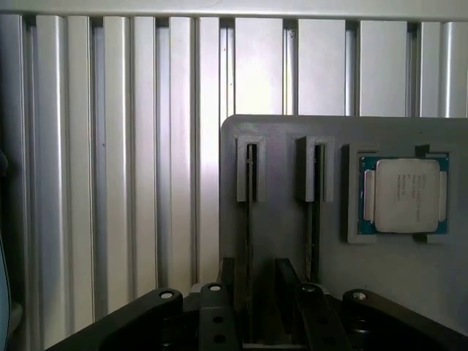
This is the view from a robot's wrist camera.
Prompt: Can you tell whether the processor chip is broader than 0.9 inches? Reply YES or NO.
Response: YES

Prompt: In this picture, how far from the camera is the ram?
Response: The camera is 6.4 inches from the ram.

Prompt: Give me the range from the camera to the processor chip.
Response: Looks like 6.4 inches.

